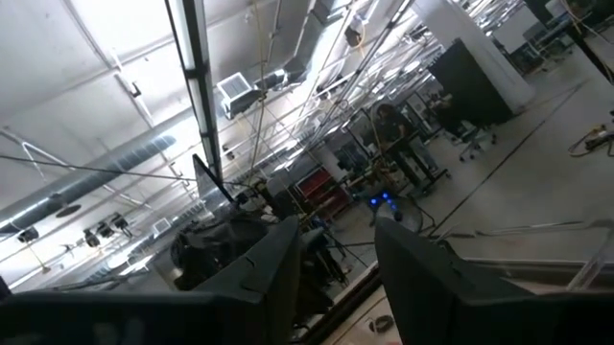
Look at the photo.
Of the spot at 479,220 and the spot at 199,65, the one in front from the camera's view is the spot at 199,65.
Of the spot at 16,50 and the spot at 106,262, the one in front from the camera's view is the spot at 16,50.
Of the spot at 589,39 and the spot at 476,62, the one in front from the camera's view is the spot at 589,39.
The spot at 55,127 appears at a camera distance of 2.8 metres.
